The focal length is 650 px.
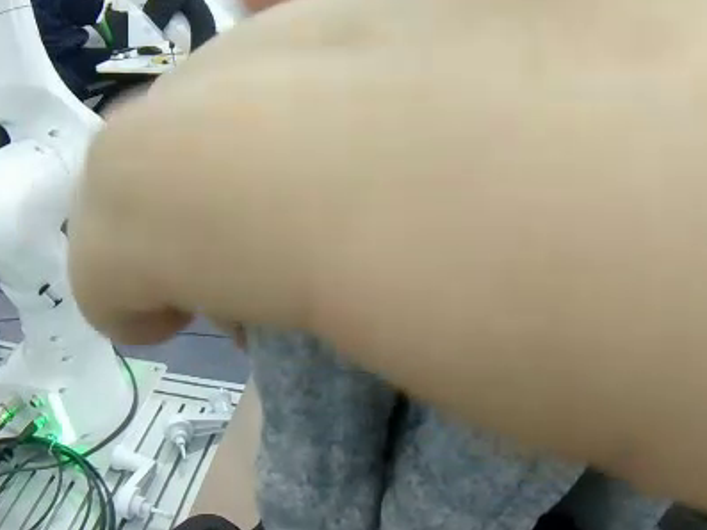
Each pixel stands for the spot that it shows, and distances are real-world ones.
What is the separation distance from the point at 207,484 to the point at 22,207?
34.6 cm

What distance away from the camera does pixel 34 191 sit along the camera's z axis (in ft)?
2.085

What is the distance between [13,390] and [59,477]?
135 mm

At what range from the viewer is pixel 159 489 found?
28.59 inches

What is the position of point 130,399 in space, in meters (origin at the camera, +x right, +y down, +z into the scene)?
(-0.307, 0.184, 0.840)

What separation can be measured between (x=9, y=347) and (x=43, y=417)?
223 mm

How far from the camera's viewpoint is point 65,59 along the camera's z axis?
2.651 m

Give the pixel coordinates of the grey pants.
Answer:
(394, 513)

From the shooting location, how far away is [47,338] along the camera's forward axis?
0.716 m

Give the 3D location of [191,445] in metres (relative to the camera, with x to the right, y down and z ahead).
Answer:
(-0.211, 0.234, 0.798)

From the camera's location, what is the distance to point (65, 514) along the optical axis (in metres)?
0.669

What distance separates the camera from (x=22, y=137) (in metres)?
0.674

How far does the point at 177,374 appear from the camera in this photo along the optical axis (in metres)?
0.920

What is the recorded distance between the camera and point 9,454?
69.4 centimetres
